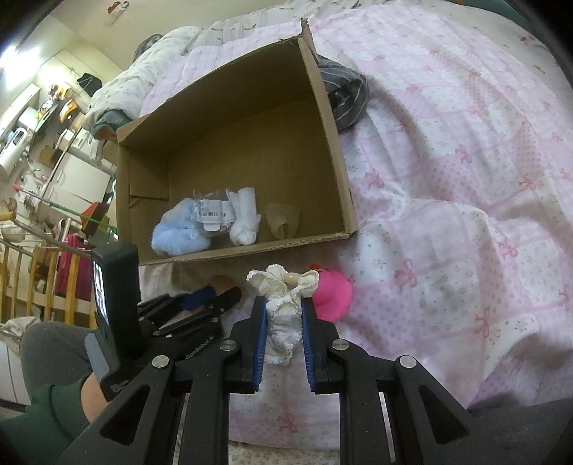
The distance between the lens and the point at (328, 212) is 22.5cm.
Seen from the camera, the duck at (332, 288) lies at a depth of 16.7cm.
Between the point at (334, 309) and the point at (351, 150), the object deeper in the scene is the point at (351, 150).
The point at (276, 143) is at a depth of 24.7cm.
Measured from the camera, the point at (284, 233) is 21.9cm away.
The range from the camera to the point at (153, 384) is 5.6cm.
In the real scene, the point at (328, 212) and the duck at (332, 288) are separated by 9.1cm, point to point.
